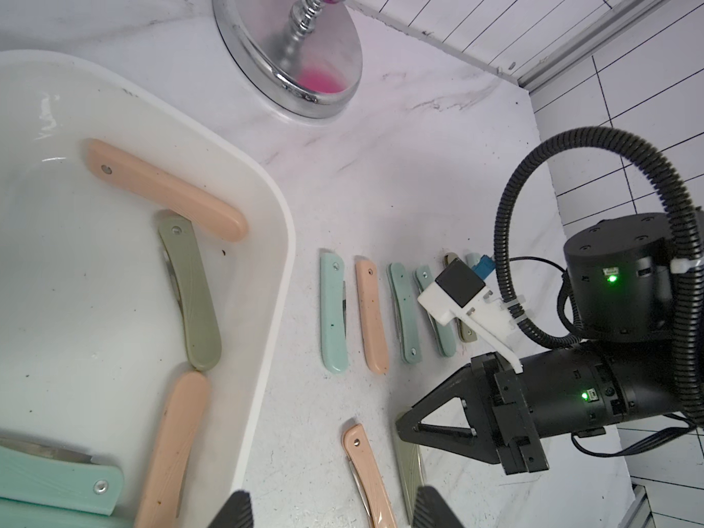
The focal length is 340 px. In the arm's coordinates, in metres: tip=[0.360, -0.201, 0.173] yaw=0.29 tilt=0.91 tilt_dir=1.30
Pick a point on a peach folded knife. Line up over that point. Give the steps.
Peach folded knife: pixel (370, 490)
Going straight down, the gripper lands at: (189, 450)
Gap right in the picture ≈ 0.148 m
Gap up in the picture ≈ -0.038 m
Picture right, in the arm's axes = (cos(yaw), sin(yaw)) = (cos(0.29), sin(0.29)) = (0.958, 0.286)
Picture up, in the arm's axes = (-sin(yaw), cos(yaw)) = (-0.286, 0.958)
Move = gap right × picture right + gap up × picture up = 0.148 × (0.958, 0.286) + (-0.038) × (-0.286, 0.958) = (0.153, 0.006) m
Target = tip + move = (0.360, -0.201) + (0.153, 0.006) = (0.513, -0.195) m
Distance to move = √(0.153² + 0.006²) = 0.153 m
Lined up to begin with (within 0.02 m)? 0.153 ≥ 0.02, so no
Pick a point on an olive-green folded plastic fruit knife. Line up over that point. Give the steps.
Olive-green folded plastic fruit knife: pixel (409, 466)
Going straight down, the gripper lands at: (189, 450)
Gap right in the picture ≈ 0.196 m
Gap up in the picture ≈ -0.025 m
Picture right, in the arm's axes = (cos(yaw), sin(yaw)) = (cos(0.29), sin(0.29)) = (0.958, 0.286)
Picture up, in the arm's axes = (-sin(yaw), cos(yaw)) = (-0.286, 0.958)
Move = gap right × picture right + gap up × picture up = 0.196 × (0.958, 0.286) + (-0.025) × (-0.286, 0.958) = (0.195, 0.032) m
Target = tip + move = (0.360, -0.201) + (0.195, 0.032) = (0.555, -0.169) m
Distance to move = √(0.195² + 0.032²) = 0.198 m
Lined up to begin with (within 0.02 m)? 0.198 ≥ 0.02, so no
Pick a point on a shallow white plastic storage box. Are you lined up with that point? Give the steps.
Shallow white plastic storage box: pixel (279, 296)
Going straight down, the gripper lands at: (189, 450)
Gap right in the picture ≈ 0.032 m
Gap up in the picture ≈ 0.083 m
Picture right, in the arm's axes = (cos(yaw), sin(yaw)) = (cos(0.29), sin(0.29)) = (0.958, 0.286)
Picture up, in the arm's axes = (-sin(yaw), cos(yaw)) = (-0.286, 0.958)
Move = gap right × picture right + gap up × picture up = 0.032 × (0.958, 0.286) + 0.083 × (-0.286, 0.958) = (0.007, 0.089) m
Target = tip + move = (0.360, -0.201) + (0.007, 0.089) = (0.367, -0.112) m
Distance to move = √(0.007² + 0.089²) = 0.089 m
Lined up (within 0.02 m)? 0.089 ≥ 0.02, so no
